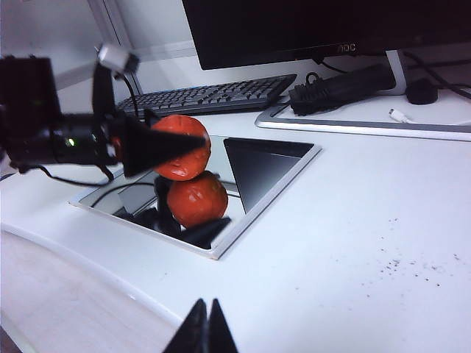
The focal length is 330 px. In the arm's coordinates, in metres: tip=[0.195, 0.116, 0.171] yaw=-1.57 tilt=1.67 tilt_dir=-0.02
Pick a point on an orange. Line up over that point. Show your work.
Orange: pixel (184, 168)
Going straight down, the gripper lands: below the image
Error right in the image ≈ -0.071 m
Error up in the image ≈ 0.256 m
Image right, in the arm's axes = (cos(yaw), sin(yaw)) = (cos(-1.57), sin(-1.57)) = (0.001, -1.000)
Image up, in the arm's axes = (-sin(yaw), cos(yaw)) = (1.000, 0.001)
Move = error right × image right + error up × image up = -0.071 × (0.001, -1.000) + 0.256 × (1.000, 0.001) = (0.256, 0.071) m
New position = tip + move = (0.195, 0.116) + (0.256, 0.071) = (0.451, 0.187) m
Length of the move = √(0.256² + 0.071²) = 0.266 m
Lined up to begin with (within 0.02 m)? 0.266 ≥ 0.02, so no
